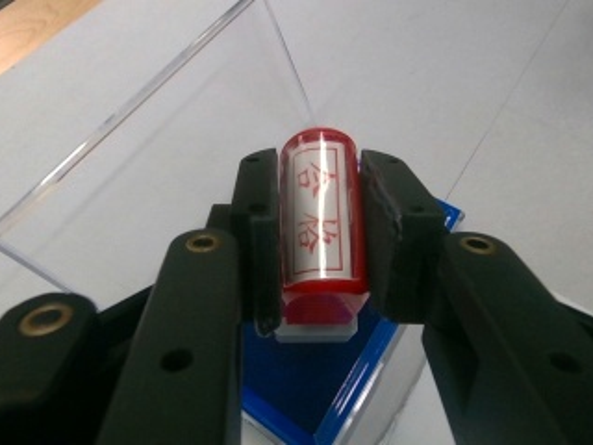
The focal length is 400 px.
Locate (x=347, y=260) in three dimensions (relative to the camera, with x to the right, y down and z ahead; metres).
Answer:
(0.012, 0.009, 0.099)

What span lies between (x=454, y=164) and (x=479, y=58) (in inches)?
3.73

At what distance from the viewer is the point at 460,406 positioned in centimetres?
7.1

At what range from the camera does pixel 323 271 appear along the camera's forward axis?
0.098 meters

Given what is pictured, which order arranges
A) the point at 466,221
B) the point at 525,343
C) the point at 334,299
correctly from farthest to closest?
the point at 466,221
the point at 334,299
the point at 525,343

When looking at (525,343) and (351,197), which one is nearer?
(525,343)

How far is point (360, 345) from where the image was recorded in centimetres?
17.3

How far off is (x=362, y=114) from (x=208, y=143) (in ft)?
0.318

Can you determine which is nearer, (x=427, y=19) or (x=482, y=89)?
(x=482, y=89)

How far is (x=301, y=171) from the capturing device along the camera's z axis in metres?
0.108

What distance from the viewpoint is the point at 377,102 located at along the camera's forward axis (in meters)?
0.256

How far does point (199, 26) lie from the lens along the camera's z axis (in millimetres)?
294

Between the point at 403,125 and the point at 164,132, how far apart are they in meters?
0.148

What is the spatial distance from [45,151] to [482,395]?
27.0 cm

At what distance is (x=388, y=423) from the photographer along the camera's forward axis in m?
0.171

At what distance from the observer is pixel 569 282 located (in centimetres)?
19.8

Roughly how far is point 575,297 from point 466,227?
0.059 meters

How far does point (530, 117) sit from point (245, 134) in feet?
0.577

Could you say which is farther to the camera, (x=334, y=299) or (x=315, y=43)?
(x=315, y=43)

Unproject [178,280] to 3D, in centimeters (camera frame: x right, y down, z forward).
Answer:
(-2.0, 1.0, 6.8)

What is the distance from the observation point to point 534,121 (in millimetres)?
247

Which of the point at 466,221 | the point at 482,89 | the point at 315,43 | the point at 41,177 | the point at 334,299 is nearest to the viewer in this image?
the point at 334,299

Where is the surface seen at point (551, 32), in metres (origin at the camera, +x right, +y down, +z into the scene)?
(0.180, -0.135, 0.285)
